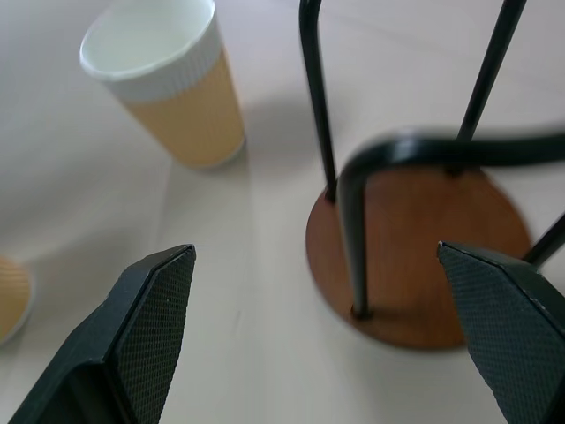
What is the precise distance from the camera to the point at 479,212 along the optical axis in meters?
0.182

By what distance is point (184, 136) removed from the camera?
0.212 meters

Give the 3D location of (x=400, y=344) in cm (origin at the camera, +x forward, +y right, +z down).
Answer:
(15.4, 5.5, 5.8)

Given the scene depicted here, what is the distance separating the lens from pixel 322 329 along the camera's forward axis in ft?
0.561

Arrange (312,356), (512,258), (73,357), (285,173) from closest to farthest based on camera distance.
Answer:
1. (73,357)
2. (512,258)
3. (312,356)
4. (285,173)

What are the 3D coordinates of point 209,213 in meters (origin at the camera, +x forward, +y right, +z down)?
(0.219, -0.043, 0.000)

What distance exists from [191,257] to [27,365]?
0.170 metres

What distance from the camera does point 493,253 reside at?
86mm

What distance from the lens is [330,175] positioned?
188 millimetres

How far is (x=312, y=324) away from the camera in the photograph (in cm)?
17.3

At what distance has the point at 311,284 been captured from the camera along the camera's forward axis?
184 mm

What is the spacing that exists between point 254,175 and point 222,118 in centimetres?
4.1

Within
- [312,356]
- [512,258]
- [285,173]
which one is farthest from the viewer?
[285,173]

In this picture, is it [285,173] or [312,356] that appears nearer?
[312,356]

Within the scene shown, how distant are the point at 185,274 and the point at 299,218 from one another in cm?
11.6

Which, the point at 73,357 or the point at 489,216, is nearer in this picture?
the point at 73,357

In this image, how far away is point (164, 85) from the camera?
17.7cm

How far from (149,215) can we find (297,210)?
9.7 cm

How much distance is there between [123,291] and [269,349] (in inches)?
4.54

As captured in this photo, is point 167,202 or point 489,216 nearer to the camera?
point 489,216

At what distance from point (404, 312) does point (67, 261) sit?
20.4 centimetres

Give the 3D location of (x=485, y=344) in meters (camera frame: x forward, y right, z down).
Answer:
(0.079, 0.048, 0.030)

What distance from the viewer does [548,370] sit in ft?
0.202
